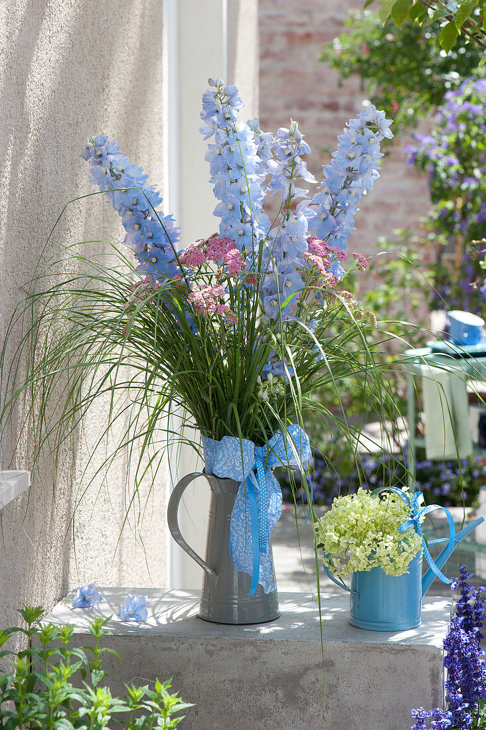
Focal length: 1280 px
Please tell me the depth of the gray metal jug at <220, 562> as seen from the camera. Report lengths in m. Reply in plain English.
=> The estimated depth of the gray metal jug at <220, 562> from the camera is 2.439m.
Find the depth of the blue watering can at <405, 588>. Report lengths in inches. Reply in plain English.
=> The range from the camera to the blue watering can at <405, 588> is 94.4in.
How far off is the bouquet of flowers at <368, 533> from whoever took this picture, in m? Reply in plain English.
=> The camera is separated from the bouquet of flowers at <368, 533> by 2.353m.
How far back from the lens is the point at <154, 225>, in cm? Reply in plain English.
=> In this image, the depth of the point at <154, 225> is roughly 239.7cm.
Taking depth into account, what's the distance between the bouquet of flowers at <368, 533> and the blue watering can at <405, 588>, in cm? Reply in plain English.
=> The straight-line distance between the bouquet of flowers at <368, 533> and the blue watering can at <405, 588> is 13.9cm.
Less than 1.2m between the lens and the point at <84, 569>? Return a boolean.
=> False
